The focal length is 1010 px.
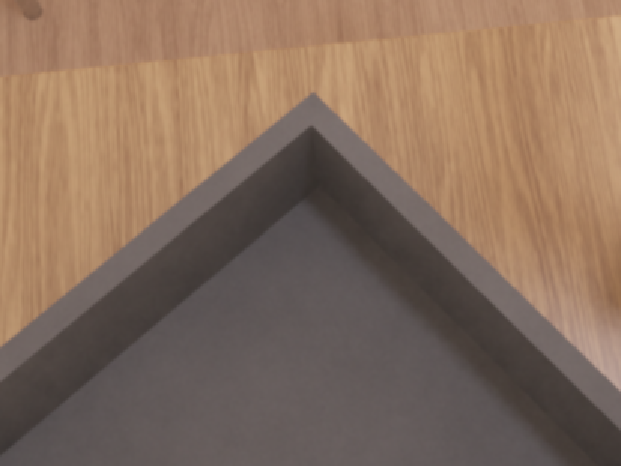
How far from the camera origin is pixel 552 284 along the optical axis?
20.41 inches

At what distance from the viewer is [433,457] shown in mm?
488

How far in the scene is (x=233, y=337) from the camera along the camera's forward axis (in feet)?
1.694

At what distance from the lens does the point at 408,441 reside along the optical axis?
1.614 ft

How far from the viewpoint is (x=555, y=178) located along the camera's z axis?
0.539 metres
